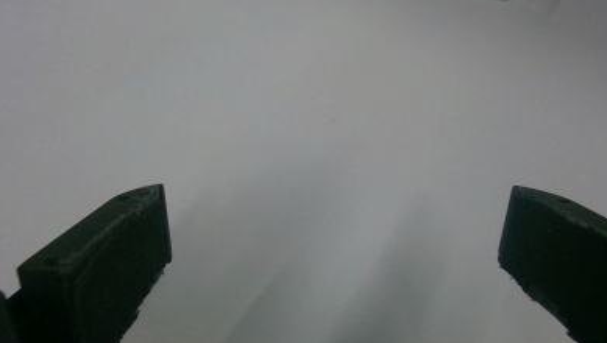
point (136, 278) range from camera (metres):
0.073
point (603, 109) vs point (450, 317) closest:
point (450, 317)
distance between point (443, 166) and point (512, 231) (metres):
0.093
range point (394, 150) to point (603, 109) (metres):
0.135
